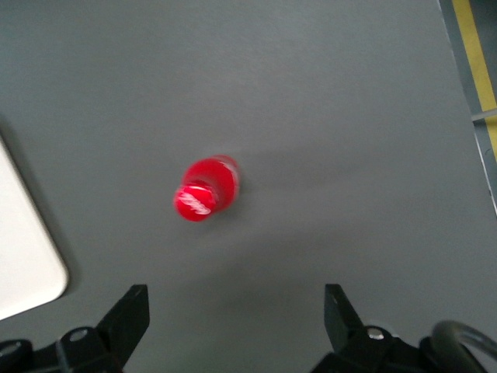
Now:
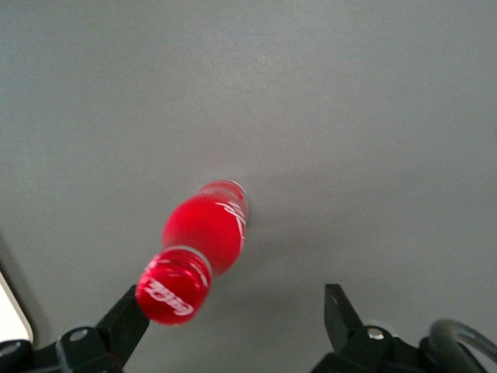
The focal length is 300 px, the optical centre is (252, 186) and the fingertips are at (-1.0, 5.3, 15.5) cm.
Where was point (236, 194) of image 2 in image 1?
[232, 162]
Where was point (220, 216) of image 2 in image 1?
[222, 169]
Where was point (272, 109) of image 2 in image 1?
[262, 100]
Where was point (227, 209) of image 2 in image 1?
[226, 166]
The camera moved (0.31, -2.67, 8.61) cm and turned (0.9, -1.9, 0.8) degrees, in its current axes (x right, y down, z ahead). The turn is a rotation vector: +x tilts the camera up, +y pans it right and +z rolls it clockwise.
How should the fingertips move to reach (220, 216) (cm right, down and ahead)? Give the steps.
Match in image 1: (222, 169)
Lens distortion: small
Without the rotation = (222, 169) rotated by (-0.9, 1.9, -0.8) degrees = (232, 174)
Parallax in y = 174 - 216 = -42 px
Pixels from centre = 174 - 186 = -12 px
Depth = (focal length * move down - pixels from centre * move ahead) / parallax = (300 * (-2.67) - (-12) * 8.61) / (-42) = (-801 - (-103.32)) / (-42) = -697.68 / (-42) = 16.6 cm
Right of the camera = (x - centre x) * depth / focal length = (220 - 252) * 16.6 / 300 = -1.8 cm
Down from the camera = (y - centre y) * depth / focal length = (216 - 186) * 16.6 / 300 = 1.7 cm
From the fingertips = (right, down, depth) - fingertips = (-1.8, 1.7, 16.6) - (-1.0, 5.3, 15.5) = (-0.8, -3.6, 1.1) cm
Would closing now pinch that exact spot? no
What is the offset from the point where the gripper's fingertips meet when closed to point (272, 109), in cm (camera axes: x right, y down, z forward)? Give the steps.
Match in image 1: (262, 100)
Lens distortion: small
Without the rotation = (262, 100) rotated by (-0.9, 1.9, -0.8) degrees = (271, 105)
Parallax in y = 105 - 109 = -4 px, too small to triangulate
Depth by eye ~ 28.4 cm
Right of the camera = (x - centre x) * depth / focal length = (272 - 252) * 28.4 / 300 = 1.9 cm
Down from the camera = (y - centre y) * depth / focal length = (109 - 186) * 28.4 / 300 = -7.3 cm
From the fingertips = (right, down, depth) - fingertips = (1.9, -7.3, 28.4) - (-1.0, 5.3, 15.5) = (2.9, -12.6, 12.9) cm
Would closing now pinch that exact spot? no
